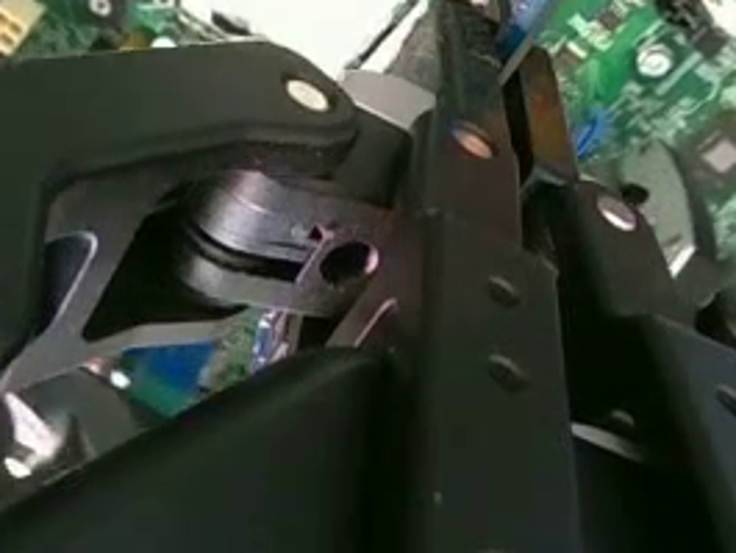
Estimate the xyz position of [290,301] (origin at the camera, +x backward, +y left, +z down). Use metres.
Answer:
(-0.118, 0.008, 0.002)

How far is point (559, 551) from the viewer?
74mm

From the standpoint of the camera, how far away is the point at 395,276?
0.10 meters

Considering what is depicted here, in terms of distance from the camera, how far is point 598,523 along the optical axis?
0.09 metres

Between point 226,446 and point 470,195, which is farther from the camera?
point 470,195

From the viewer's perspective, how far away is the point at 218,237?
115 millimetres

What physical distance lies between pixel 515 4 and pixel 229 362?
0.594 ft

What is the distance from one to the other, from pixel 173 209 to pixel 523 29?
69 millimetres

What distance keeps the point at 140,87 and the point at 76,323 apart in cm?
2.3

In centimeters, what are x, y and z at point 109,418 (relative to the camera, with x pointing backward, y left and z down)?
(-26.9, 6.1, 3.3)

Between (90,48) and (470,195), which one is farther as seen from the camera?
(90,48)

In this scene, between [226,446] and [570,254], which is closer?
[226,446]

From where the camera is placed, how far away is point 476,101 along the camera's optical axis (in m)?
0.14

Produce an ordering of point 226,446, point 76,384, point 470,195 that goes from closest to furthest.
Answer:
point 226,446
point 470,195
point 76,384

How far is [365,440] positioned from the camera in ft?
0.28

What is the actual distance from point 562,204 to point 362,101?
0.03 metres

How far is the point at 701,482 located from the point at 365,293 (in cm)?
3.8

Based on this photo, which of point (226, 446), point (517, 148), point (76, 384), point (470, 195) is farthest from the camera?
point (76, 384)

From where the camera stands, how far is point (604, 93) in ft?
0.89

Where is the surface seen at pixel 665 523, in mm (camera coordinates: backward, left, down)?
(-90, -24, 19)

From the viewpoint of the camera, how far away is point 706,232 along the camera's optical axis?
0.743 ft

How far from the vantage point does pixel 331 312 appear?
12.0 centimetres

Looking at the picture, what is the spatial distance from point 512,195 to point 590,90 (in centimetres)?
16.2
